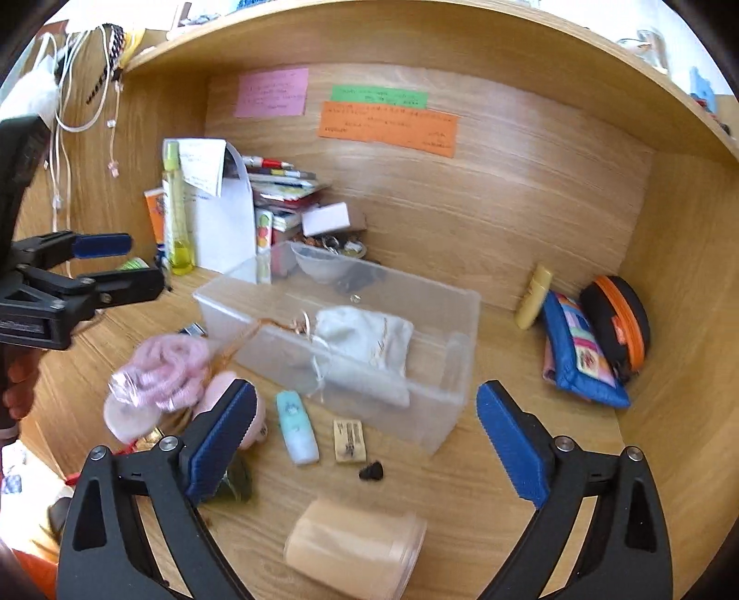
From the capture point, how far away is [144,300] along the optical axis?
0.119 meters

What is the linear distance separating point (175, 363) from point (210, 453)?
171 millimetres

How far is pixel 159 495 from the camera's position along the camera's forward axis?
0.043 meters

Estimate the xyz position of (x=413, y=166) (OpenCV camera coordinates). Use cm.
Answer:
(7.0, -20.3, 37.4)

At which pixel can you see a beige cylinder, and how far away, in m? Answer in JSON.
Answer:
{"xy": [356, 549], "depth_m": 0.108}

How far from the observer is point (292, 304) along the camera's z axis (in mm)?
375

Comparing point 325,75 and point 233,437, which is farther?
point 325,75

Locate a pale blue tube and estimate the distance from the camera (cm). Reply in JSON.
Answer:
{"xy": [297, 432], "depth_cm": 20.7}

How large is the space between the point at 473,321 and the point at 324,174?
32.6 centimetres

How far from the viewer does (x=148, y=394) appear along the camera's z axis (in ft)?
0.516

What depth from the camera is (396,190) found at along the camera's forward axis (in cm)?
40.1

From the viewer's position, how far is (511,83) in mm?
254

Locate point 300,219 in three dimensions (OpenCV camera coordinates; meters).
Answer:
(-0.094, -0.127, 0.396)

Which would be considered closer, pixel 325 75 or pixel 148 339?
pixel 148 339

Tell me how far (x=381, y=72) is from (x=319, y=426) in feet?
1.479

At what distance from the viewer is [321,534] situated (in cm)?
11.6

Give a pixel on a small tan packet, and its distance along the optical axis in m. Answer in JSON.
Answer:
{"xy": [350, 441], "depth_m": 0.211}

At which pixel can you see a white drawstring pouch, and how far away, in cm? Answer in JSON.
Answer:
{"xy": [365, 342], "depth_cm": 24.5}

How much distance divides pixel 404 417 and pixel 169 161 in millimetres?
444

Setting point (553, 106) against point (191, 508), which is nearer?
point (191, 508)

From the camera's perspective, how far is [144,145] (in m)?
0.311
